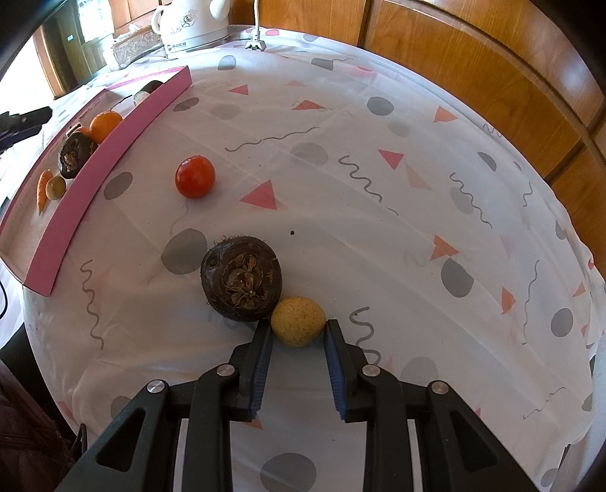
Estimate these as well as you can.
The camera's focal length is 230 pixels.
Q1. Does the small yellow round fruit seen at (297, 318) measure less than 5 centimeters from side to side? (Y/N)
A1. Y.

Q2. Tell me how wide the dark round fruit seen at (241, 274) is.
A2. 3.9 centimeters.

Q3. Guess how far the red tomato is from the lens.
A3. 13.1 centimeters.

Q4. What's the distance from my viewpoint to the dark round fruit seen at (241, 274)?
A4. 10.8 centimeters.

